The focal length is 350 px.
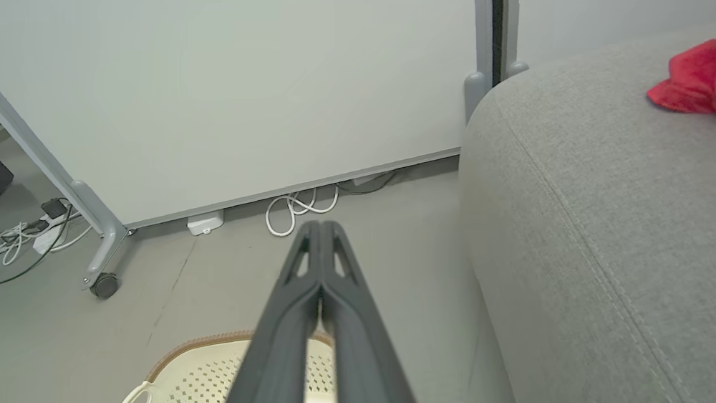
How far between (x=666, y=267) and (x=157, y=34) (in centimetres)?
76.6

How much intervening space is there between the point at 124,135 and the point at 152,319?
0.416 metres

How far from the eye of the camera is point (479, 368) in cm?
51.9

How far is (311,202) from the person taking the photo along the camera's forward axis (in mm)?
906

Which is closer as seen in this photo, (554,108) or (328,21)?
(554,108)

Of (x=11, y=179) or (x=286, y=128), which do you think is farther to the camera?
(x=11, y=179)

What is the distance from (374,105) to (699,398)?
2.145 ft

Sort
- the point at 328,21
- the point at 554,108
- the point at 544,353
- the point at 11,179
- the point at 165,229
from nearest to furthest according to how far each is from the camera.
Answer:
the point at 544,353 → the point at 554,108 → the point at 328,21 → the point at 165,229 → the point at 11,179

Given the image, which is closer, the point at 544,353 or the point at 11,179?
the point at 544,353

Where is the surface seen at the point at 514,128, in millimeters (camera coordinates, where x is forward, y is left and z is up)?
(374, -158, 74)

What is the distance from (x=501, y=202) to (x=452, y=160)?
22.71 inches

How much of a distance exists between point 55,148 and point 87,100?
0.567 ft

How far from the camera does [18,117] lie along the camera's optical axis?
0.685 meters

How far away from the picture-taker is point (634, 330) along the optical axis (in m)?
0.202

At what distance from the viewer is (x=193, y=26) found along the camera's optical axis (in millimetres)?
614

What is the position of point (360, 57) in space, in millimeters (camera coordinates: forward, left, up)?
(675, -3, 273)

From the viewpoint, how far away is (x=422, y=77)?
70.9 centimetres

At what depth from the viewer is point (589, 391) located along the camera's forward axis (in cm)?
21.4

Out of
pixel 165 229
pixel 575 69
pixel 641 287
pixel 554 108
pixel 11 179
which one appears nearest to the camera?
pixel 641 287

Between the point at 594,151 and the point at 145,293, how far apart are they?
2.938 ft

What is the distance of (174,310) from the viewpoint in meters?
0.725

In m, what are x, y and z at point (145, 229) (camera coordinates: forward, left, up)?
(0.995, 0.644, -0.083)

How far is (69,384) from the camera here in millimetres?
627
